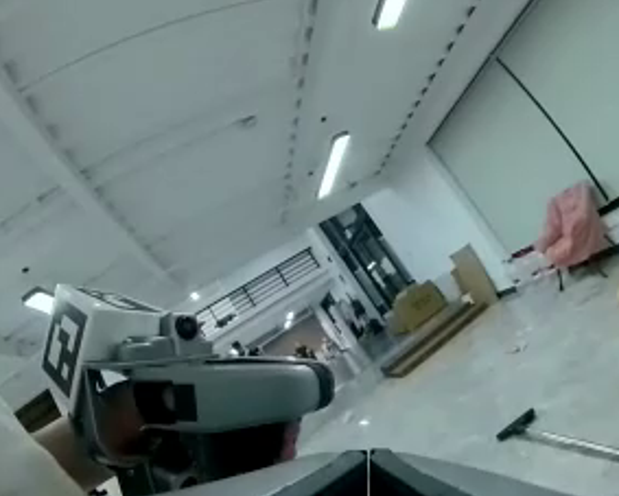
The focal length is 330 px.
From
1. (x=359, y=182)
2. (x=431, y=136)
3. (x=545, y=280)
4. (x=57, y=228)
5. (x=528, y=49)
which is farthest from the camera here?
(x=359, y=182)

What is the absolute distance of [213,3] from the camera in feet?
5.598

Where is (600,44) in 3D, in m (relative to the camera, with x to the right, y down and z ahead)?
(2.435, -1.914, 2.056)

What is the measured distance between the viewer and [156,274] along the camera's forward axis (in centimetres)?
369.7

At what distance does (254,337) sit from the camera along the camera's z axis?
551.5 cm

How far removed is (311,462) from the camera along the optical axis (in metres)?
0.087

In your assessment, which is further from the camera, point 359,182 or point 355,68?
point 359,182

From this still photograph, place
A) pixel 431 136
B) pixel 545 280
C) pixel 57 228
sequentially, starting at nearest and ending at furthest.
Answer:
pixel 57 228 < pixel 545 280 < pixel 431 136

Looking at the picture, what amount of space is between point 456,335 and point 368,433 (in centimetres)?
202.5

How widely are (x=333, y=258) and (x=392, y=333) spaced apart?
172.2 centimetres

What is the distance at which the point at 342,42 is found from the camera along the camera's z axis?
2429mm

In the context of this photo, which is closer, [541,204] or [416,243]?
[541,204]

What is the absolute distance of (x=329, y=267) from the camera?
591.4 cm

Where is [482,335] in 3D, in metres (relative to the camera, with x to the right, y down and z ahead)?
(1.945, 0.969, 3.323)

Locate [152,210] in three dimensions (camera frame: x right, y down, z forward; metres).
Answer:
(-1.433, -0.355, 2.968)

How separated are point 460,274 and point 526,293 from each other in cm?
137.2

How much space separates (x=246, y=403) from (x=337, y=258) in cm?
568.5

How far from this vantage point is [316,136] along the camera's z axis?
339.9 centimetres

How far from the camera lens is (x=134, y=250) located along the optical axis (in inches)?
118.55

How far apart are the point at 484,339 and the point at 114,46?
3907mm

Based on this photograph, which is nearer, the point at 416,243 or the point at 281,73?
the point at 281,73

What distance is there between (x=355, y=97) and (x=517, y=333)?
2814 millimetres

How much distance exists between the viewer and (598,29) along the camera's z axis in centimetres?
201.1
